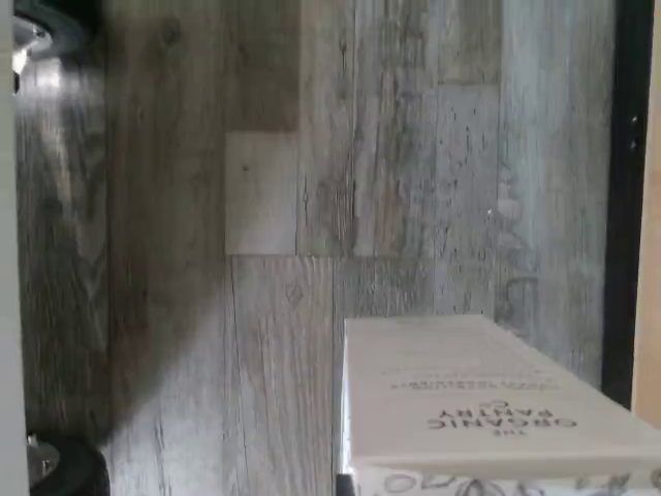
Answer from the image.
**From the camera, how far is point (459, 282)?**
548 mm

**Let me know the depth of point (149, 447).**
556 mm

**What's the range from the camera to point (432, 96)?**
540 mm

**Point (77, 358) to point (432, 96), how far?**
386 mm

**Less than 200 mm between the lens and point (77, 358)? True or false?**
false

